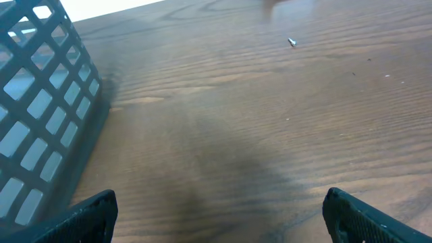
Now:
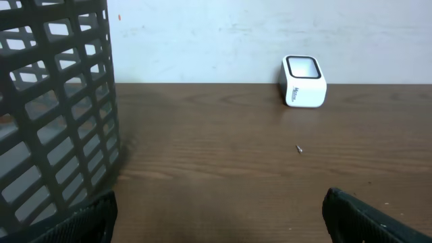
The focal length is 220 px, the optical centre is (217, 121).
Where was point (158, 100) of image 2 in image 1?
[133, 26]
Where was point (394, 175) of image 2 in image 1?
[397, 46]
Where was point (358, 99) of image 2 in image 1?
out of view
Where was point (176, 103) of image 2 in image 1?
[152, 25]
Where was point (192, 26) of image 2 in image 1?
out of view
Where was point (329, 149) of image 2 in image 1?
[325, 35]
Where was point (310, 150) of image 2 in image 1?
[304, 41]
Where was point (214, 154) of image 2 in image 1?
[202, 66]
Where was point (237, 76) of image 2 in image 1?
out of view
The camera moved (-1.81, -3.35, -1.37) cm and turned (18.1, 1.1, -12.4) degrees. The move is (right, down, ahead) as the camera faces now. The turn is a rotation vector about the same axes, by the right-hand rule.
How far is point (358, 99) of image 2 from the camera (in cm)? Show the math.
In image 1: out of view, so can't triangulate
Depth ≈ 54.9 cm
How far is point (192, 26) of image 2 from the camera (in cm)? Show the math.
In image 1: out of view, so can't triangulate
Depth ≈ 53.2 cm
